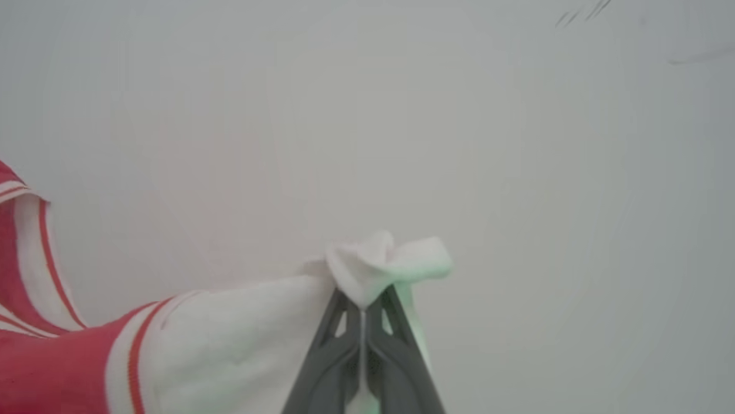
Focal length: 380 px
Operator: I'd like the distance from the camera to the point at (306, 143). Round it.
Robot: 37 cm
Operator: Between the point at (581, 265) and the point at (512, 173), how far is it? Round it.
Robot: 11 cm
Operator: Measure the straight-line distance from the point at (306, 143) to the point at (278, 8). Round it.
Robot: 13 cm
